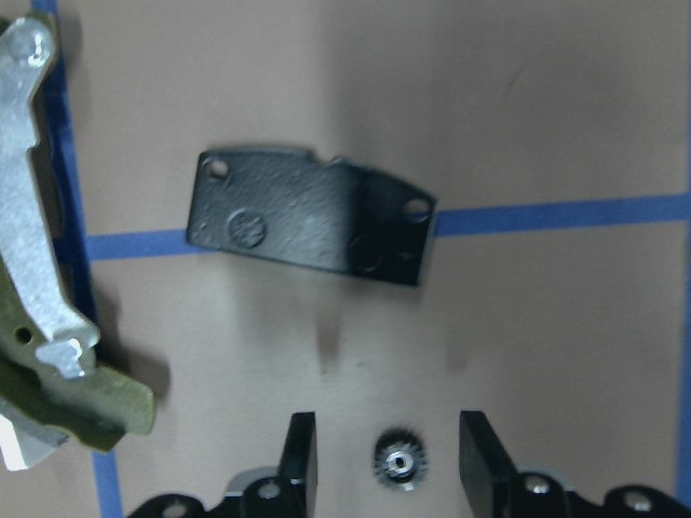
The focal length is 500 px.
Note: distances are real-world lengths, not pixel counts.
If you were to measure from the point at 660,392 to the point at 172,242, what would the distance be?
0.204 m

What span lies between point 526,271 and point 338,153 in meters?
0.086

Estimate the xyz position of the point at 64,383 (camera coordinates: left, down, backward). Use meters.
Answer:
(0.104, 0.045, -0.184)

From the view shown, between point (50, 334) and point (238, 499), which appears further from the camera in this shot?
point (50, 334)

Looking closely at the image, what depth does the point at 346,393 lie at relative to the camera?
20.4cm

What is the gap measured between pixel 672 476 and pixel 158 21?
27.3 cm

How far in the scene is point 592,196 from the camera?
191 mm

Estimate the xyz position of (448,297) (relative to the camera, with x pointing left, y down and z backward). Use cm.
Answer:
(-3.9, 1.4, -19.7)

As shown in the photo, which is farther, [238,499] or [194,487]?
[194,487]

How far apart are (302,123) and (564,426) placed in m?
0.160

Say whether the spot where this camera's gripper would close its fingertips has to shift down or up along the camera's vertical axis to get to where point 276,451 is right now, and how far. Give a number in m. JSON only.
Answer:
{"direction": "down", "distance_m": 0.022}

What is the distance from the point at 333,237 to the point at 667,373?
146 millimetres

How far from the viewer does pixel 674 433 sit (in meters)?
0.205

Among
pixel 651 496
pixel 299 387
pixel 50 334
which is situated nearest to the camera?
pixel 651 496

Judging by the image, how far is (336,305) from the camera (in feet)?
0.650

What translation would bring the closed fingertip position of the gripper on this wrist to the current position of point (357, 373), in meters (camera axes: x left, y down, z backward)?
(0.009, -0.012, -0.042)

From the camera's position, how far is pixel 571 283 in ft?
0.642

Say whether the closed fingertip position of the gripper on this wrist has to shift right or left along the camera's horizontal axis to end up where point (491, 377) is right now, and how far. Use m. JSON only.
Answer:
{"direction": "right", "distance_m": 0.045}

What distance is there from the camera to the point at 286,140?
18.9cm

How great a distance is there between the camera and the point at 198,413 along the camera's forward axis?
20.5 centimetres

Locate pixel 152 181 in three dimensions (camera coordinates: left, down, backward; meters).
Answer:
(0.075, -0.030, -0.192)

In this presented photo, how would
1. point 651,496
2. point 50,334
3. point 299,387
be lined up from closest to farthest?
point 651,496 → point 50,334 → point 299,387

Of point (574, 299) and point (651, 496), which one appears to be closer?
point (651, 496)

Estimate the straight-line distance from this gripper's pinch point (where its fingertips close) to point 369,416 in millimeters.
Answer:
45

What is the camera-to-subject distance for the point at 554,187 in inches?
7.50

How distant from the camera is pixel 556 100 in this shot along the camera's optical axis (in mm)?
186

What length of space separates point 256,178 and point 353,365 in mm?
83
